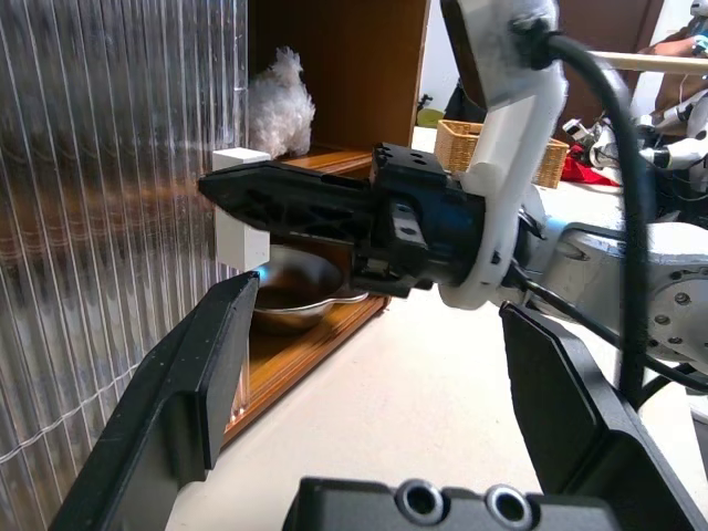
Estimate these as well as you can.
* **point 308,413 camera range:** 13.5 in
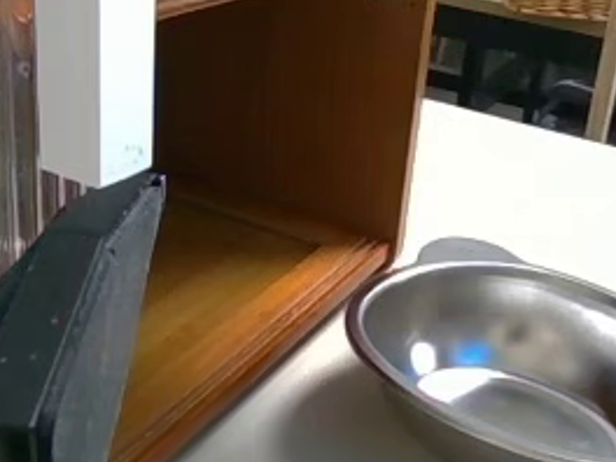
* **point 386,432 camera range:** 15.1 in
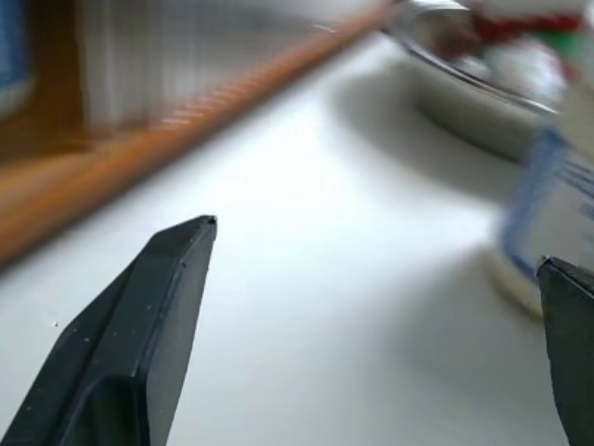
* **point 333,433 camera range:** 7.0 in
